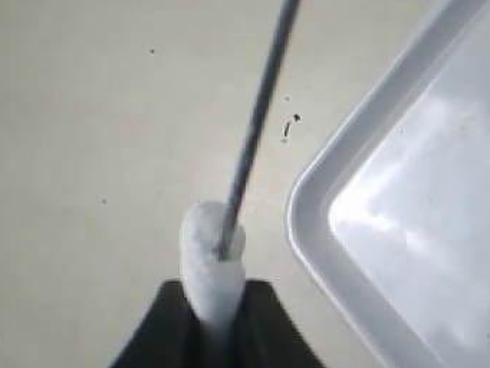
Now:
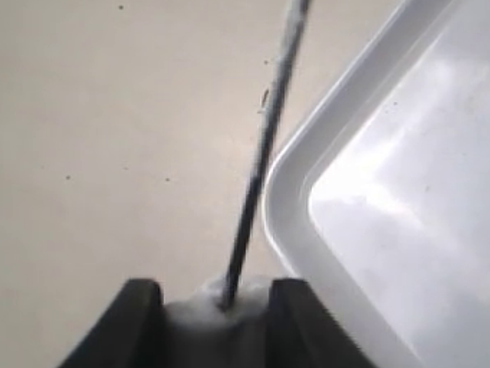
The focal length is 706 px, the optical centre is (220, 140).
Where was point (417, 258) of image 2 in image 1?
[423, 260]
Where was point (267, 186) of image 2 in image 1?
[292, 202]
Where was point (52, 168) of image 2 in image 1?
[90, 195]
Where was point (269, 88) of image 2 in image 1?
[291, 120]
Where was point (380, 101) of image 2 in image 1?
[388, 130]
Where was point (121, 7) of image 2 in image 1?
[153, 51]
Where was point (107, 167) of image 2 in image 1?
[142, 192]
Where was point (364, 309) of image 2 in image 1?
[379, 305]
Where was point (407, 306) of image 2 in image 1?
[415, 301]
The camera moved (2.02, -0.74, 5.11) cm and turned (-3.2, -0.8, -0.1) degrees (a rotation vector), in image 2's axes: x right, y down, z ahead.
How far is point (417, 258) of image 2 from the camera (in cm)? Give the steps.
In image 1: (423, 260)
Lens distortion: small
Without the rotation = (423, 260) rotated by (3.2, 0.8, 0.1) degrees = (432, 221)
Parallax in y = 221 - 258 = -37 px
Pixels from centre = 221 - 140 = 81 px
Depth = (focal length × move down - pixels from centre × move ahead) / parallax = (706 × (-0.74) - 81 × 5.11) / (-37) = (-522.44 - 413.91) / (-37) = -936.35 / (-37) = 25.3 cm
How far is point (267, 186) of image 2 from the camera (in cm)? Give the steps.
In image 1: (292, 202)
Lens distortion: small
Without the rotation = (292, 202) rotated by (3.2, 0.8, 0.1) degrees = (302, 163)
Parallax in x = 302 - 267 = 35 px
Pixels from centre = 302 - 220 = 82 px
Depth = (focal length × move right - pixels from centre × move ahead) / parallax = (706 × 2.02 - 82 × 5.11) / 35 = (1426.12 - 419.02) / 35 = 1007.1 / 35 = 28.8 cm
